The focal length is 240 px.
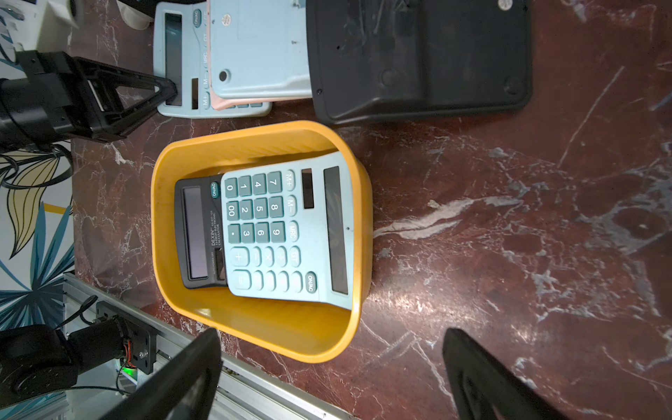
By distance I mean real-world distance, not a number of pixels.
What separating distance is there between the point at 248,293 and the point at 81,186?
0.56m

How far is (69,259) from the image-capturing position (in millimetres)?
582

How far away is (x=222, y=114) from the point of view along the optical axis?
26.9 centimetres

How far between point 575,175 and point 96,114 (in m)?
0.41

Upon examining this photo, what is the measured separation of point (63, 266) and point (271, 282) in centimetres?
69.6

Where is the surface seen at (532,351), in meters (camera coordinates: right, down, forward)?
(0.142, 0.095, 0.165)

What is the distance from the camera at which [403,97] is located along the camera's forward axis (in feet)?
0.46

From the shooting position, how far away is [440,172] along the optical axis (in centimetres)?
18.7

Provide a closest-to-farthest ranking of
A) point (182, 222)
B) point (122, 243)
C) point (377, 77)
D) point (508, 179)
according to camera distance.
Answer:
point (377, 77)
point (508, 179)
point (182, 222)
point (122, 243)

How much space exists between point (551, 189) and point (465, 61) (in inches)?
3.84

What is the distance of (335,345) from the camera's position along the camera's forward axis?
6.43 inches

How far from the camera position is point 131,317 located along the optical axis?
0.42m

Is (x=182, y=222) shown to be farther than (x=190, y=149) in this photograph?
Yes

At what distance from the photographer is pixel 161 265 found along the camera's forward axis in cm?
26.1

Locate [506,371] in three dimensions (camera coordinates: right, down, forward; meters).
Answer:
(0.053, 0.046, 0.071)

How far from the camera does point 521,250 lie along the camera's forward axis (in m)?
0.17

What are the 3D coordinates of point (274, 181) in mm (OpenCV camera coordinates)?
(-52, -21, 219)

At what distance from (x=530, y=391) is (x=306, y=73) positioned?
0.666ft

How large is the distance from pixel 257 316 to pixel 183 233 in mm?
131

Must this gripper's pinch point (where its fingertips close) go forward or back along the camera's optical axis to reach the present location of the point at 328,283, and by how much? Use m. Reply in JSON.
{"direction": "forward", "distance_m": 0.107}

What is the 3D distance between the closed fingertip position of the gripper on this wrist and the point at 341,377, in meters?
0.18

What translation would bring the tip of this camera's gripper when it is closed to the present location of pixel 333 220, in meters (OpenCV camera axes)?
(0.002, -0.040, 0.101)

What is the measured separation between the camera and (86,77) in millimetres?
232

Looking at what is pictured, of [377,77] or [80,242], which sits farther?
[80,242]

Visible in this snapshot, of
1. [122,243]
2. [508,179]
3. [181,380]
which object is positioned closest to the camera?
[181,380]

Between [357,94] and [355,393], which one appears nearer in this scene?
[357,94]

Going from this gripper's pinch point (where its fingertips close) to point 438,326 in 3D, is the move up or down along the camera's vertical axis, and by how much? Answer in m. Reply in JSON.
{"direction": "down", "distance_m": 0.041}
